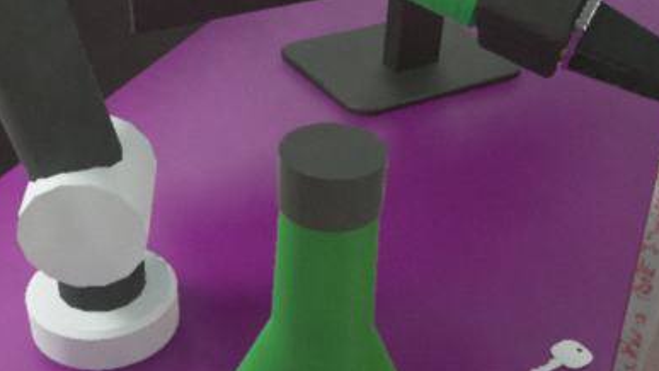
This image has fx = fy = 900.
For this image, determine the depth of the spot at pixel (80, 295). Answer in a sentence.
I'd say 22.4 in.

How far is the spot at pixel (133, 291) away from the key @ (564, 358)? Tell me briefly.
Just about 11.5 in.

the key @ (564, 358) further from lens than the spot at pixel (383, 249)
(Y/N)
N

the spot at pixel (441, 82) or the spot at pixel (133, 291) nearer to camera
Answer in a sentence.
I'd say the spot at pixel (133, 291).

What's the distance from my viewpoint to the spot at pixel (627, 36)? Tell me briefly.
Looks like 21.9 in.

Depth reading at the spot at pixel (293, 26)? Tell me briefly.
Roughly 41.7 in.

